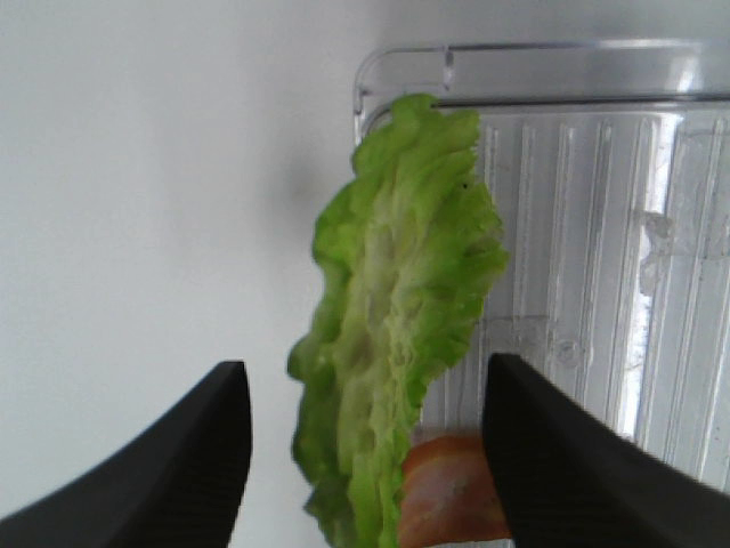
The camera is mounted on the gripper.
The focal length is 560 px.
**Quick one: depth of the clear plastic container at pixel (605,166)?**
17 centimetres

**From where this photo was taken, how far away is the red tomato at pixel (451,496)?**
20 centimetres

